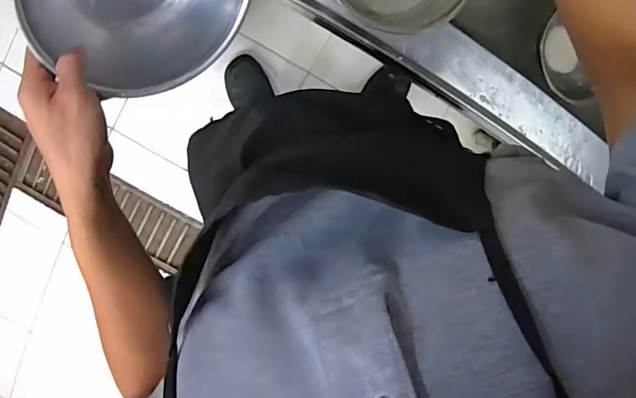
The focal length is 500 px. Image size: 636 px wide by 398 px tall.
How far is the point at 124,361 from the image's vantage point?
39.6 cm

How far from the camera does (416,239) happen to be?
262 mm

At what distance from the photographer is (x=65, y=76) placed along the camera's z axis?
33.1 centimetres

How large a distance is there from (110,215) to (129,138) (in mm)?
1019

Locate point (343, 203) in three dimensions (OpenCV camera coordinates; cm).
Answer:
(1.7, 0.3, 32.1)

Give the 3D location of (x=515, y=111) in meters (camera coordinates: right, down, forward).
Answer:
(0.250, -0.107, 0.592)

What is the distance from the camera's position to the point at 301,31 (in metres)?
1.346

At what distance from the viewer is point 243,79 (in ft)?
4.144

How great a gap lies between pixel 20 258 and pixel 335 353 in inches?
60.81

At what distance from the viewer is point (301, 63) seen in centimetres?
131.1

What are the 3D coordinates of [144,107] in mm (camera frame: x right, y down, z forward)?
(-474, -245, 1299)

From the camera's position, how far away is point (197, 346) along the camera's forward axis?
261mm

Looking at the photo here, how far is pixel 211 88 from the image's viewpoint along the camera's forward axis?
1280mm

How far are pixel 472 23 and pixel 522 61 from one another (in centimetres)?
10.5

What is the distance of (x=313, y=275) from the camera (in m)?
0.266
